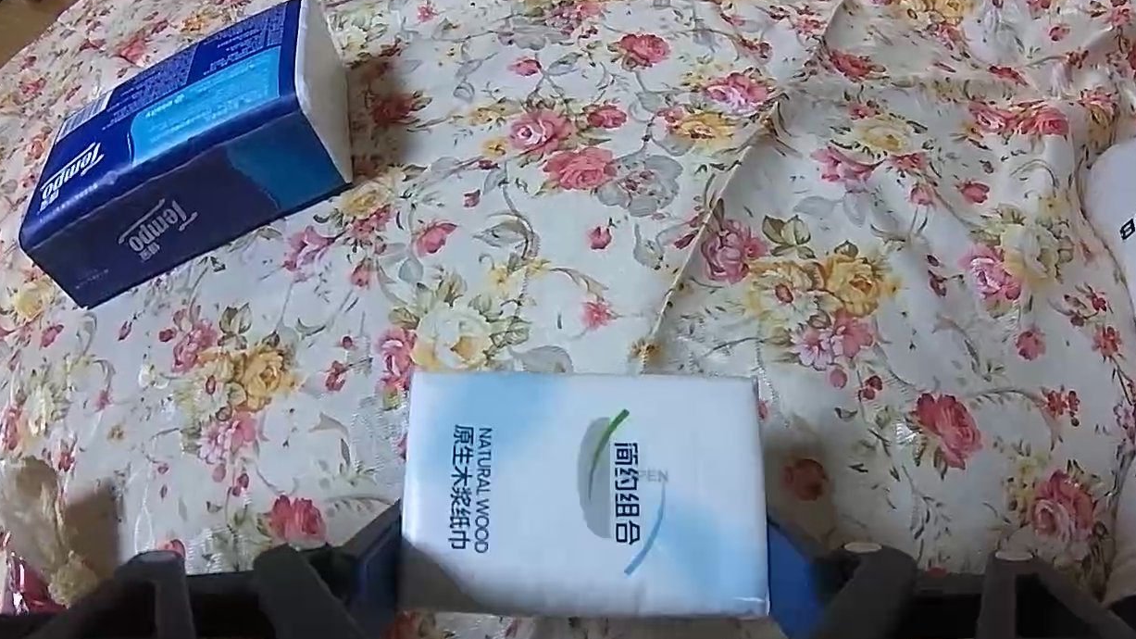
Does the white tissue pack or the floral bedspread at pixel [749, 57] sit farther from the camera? floral bedspread
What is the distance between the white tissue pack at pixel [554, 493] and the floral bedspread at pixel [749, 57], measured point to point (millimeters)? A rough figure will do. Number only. 242
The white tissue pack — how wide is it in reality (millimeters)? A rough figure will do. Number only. 42
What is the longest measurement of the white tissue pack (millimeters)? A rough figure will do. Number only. 62
